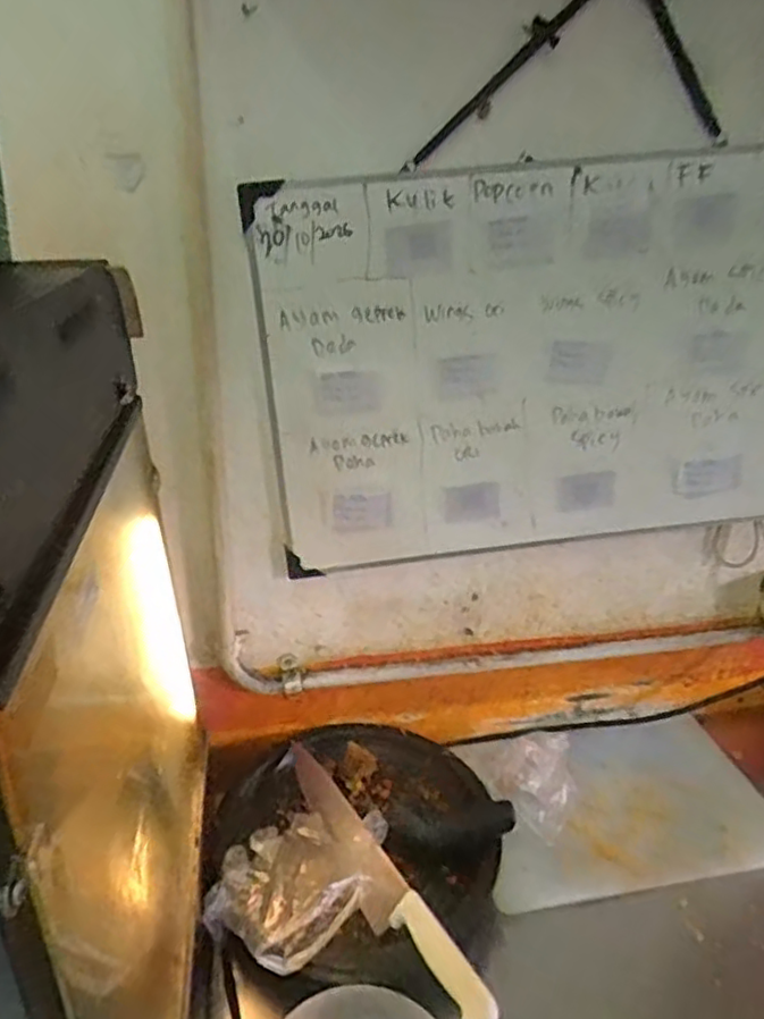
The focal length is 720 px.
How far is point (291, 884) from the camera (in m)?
0.67
